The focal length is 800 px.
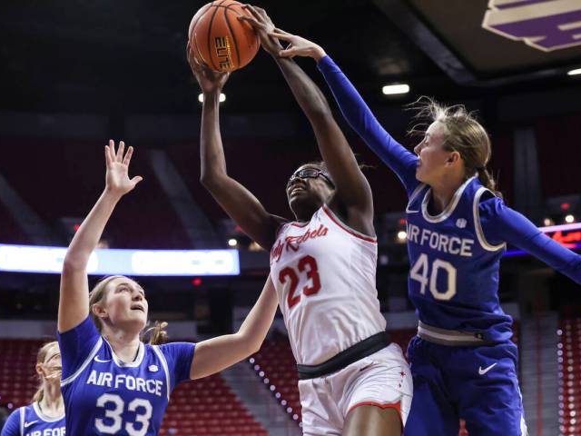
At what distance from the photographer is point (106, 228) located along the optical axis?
67.1 feet

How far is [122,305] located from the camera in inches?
149

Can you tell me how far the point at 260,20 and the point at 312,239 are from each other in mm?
1230

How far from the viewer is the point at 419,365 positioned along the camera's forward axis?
3.50 metres

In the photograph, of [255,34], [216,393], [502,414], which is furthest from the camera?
[216,393]

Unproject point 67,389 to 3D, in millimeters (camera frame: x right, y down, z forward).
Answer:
(-999, 767, 3552)

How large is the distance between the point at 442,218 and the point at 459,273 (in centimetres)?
26

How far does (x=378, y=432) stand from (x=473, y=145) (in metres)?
1.34

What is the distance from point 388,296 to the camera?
68.8 feet

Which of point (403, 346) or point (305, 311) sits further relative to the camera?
point (403, 346)

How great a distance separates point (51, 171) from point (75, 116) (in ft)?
5.99

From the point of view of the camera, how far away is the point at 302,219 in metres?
3.93

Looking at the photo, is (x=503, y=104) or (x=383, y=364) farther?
(x=503, y=104)

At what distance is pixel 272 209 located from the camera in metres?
20.7

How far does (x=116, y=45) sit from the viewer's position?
1854 cm

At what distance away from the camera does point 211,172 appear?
13.4 feet

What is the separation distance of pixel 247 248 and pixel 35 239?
5262 millimetres

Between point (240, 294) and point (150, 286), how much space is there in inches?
94.4

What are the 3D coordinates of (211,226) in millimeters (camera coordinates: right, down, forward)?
(-2050, 225, 20749)

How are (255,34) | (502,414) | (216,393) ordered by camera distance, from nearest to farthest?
(502,414) → (255,34) → (216,393)

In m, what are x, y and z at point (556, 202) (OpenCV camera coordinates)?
(6.36, -0.38, 19.17)

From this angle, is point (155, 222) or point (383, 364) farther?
point (155, 222)

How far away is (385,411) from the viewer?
3.26 m
